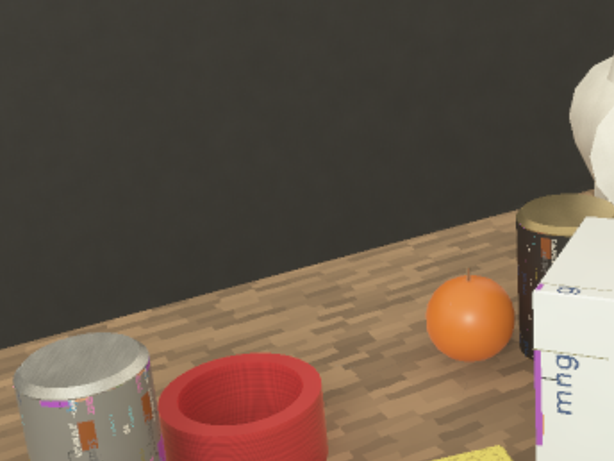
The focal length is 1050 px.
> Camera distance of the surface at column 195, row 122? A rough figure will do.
~116 inches
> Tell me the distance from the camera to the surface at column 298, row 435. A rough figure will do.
~25 inches
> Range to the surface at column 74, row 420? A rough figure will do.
~21 inches
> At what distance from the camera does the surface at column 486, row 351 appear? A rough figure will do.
~29 inches
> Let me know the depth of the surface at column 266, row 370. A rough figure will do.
~27 inches
